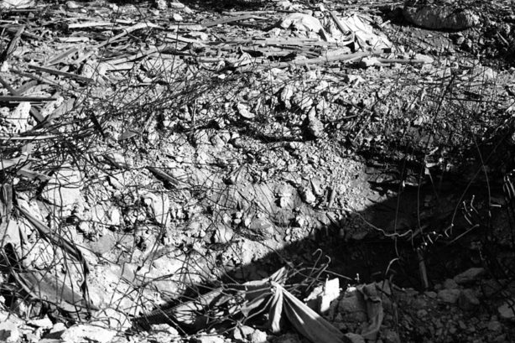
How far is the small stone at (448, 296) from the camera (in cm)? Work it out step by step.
Opposite edges: (437, 295), (460, 295)
Real size ~ 13.5 cm
Size in pixels = 460 - 437 = 23 px
Focal length ~ 570 px
Depth = focal length * real size / size in pixels = 570 * 13.5 / 23 = 334.6 cm
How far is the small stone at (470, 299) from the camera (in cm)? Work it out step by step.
Opposite edges: (458, 301), (479, 301)
Real size ~ 12.5 cm
Size in pixels = 479 - 458 = 21 px
Depth = focal length * real size / size in pixels = 570 * 12.5 / 21 = 339.3 cm
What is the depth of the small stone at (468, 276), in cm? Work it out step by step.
Opposite edges: (455, 282), (484, 268)
Real size ~ 20.1 cm
Size in pixels = sqrt((484 - 455)**2 + (282 - 268)**2) = 32 px
Depth = focal length * real size / size in pixels = 570 * 20.1 / 32 = 358.0 cm
